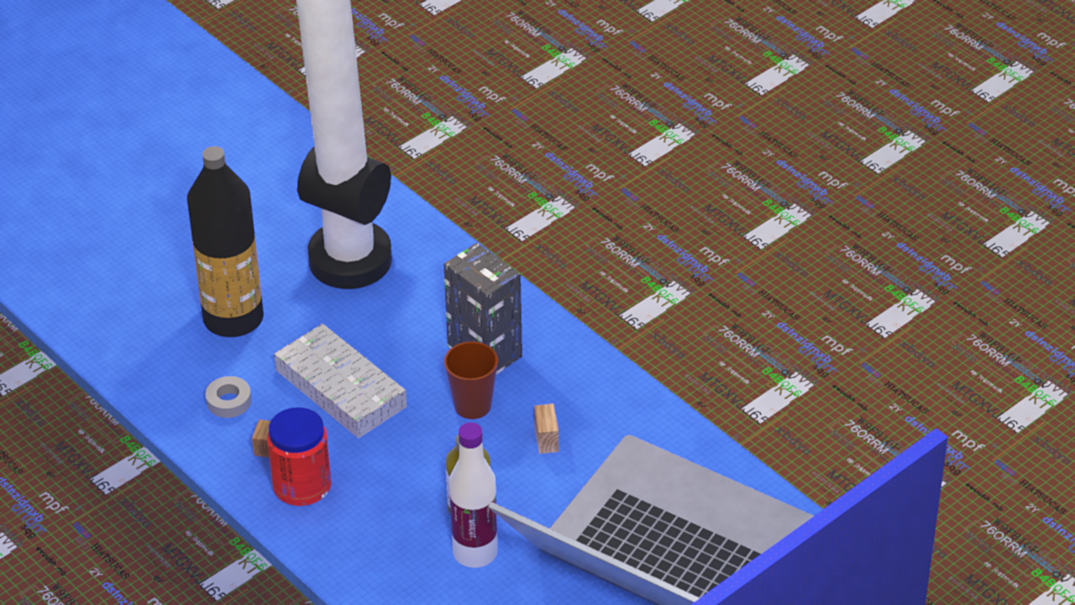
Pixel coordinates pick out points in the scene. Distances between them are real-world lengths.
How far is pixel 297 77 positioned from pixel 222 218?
1788 mm

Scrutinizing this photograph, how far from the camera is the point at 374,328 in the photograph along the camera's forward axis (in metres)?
3.978

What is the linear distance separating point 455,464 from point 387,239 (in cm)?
52.8

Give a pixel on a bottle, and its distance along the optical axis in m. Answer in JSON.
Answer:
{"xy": [473, 502], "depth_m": 3.564}

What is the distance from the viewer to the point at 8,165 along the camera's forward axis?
166.94 inches

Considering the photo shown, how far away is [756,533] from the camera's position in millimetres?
3675

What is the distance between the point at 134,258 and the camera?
408.9cm

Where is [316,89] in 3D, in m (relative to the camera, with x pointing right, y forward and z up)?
(-0.304, 3.799, 0.292)

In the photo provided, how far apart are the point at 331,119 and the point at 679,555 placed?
2.544 ft

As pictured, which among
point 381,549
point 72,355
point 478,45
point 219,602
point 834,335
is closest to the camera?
point 381,549

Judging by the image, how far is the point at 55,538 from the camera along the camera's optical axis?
4.693 m

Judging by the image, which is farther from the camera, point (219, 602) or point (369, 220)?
point (219, 602)

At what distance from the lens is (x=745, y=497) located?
372.1cm

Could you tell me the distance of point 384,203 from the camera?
13.094 feet

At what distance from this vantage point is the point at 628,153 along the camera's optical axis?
538.7 centimetres

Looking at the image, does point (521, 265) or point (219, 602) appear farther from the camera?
point (521, 265)

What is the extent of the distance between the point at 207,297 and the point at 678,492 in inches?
28.97

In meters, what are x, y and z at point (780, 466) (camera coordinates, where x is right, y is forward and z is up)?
(0.421, 4.792, -0.284)
